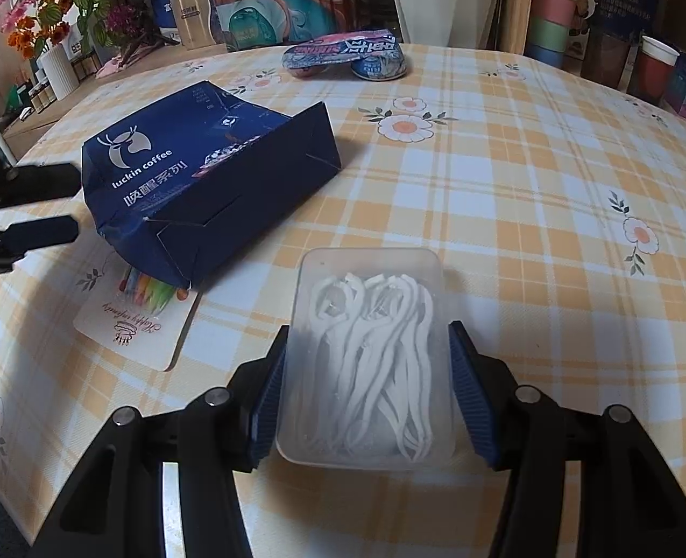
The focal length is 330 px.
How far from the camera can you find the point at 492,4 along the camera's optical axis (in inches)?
11.44

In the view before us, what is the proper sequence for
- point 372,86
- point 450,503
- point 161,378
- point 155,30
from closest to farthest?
point 450,503 → point 161,378 → point 372,86 → point 155,30

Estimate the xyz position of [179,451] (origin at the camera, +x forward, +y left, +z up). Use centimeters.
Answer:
(5.9, 3.6, -3.8)

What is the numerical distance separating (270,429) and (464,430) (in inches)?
2.70

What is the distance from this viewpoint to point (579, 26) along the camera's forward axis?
0.33m

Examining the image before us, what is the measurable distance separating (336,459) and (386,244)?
3.86 inches

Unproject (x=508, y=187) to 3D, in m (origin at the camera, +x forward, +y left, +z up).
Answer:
(0.172, -0.096, 0.053)

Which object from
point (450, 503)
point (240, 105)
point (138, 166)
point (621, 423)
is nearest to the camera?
point (621, 423)

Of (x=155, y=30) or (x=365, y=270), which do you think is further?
(x=155, y=30)

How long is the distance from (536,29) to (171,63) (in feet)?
2.23

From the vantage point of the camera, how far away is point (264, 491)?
0.330 feet

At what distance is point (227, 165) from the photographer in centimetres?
13.6

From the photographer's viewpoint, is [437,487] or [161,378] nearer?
[437,487]

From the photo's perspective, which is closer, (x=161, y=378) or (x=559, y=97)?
(x=161, y=378)

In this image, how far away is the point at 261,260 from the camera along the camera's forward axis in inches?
6.24

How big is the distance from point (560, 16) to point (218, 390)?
0.50 m

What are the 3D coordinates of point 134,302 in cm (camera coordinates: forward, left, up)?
(15.0, 11.0, -1.5)

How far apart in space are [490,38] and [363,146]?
34.0 centimetres

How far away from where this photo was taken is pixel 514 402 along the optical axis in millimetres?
70

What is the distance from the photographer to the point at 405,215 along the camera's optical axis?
0.543 ft

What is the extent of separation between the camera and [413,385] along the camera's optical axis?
0.11m

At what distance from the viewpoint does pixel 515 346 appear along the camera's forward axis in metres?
0.12

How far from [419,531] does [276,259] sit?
0.13m
